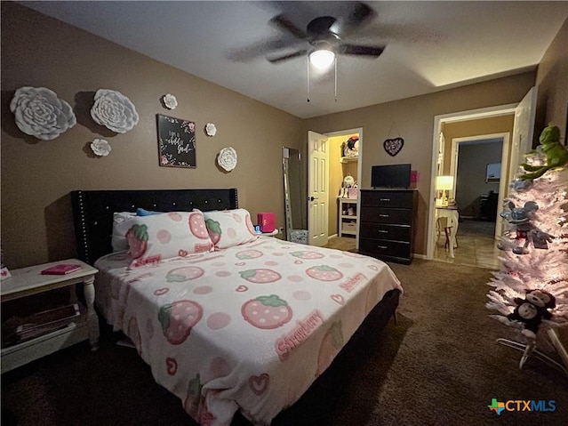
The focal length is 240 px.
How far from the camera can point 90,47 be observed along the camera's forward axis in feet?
6.74

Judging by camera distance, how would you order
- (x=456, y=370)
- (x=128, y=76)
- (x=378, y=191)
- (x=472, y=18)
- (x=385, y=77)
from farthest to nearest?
(x=378, y=191), (x=385, y=77), (x=128, y=76), (x=472, y=18), (x=456, y=370)

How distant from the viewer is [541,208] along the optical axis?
1.57 meters

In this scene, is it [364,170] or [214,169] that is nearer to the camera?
[214,169]

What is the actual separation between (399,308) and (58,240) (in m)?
3.10

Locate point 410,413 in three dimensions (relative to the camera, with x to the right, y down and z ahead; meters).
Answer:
(0.66, 1.04, 1.24)

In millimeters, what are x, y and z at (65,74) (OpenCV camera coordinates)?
(-1779, -1127, 1935)

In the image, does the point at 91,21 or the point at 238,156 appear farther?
the point at 238,156

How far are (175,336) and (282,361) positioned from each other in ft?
1.71

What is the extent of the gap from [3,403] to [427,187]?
4644 mm

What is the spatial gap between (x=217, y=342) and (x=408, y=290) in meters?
2.44

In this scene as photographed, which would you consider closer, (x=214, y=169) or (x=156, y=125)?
(x=156, y=125)

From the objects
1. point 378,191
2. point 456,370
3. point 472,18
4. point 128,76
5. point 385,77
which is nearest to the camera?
point 456,370

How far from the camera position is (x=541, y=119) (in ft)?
8.14

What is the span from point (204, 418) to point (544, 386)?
6.34ft

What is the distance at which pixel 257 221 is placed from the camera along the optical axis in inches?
148

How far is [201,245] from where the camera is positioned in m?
2.09

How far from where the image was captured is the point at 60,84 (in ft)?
6.27

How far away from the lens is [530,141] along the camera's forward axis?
2411mm

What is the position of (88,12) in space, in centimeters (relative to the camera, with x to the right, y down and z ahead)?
(-150, -153, 182)

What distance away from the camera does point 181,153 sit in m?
2.75

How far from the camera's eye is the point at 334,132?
14.5ft

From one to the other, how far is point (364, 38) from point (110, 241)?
294 cm
